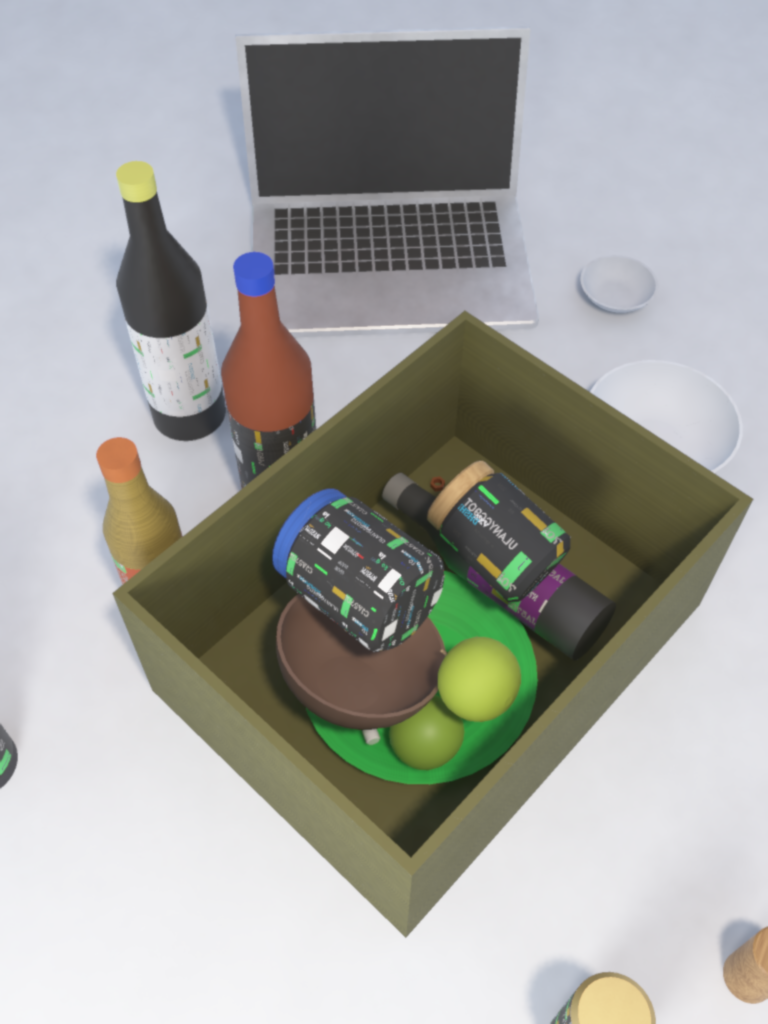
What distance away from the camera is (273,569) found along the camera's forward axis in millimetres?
954

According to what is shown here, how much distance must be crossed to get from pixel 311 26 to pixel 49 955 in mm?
1240

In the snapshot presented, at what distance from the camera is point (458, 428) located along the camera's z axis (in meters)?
1.074

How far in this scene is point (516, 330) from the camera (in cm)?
117.5

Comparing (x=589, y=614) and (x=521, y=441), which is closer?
(x=589, y=614)

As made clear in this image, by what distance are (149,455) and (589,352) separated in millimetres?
480

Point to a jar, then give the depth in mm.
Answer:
(498, 531), 839 mm

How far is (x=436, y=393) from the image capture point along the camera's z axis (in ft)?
3.265

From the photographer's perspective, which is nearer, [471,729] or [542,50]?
[471,729]

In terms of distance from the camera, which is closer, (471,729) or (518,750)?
(518,750)

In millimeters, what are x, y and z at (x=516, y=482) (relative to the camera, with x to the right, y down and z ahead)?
(131, -29, 1056)

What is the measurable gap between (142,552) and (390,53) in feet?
2.121

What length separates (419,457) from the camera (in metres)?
1.053

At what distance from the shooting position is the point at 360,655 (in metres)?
0.886

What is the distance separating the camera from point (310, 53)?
1.156 metres

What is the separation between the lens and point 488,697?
2.557 ft

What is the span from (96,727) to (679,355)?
2.326 feet

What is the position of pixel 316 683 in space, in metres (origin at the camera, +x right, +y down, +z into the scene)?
(-0.054, 0.137, 0.854)
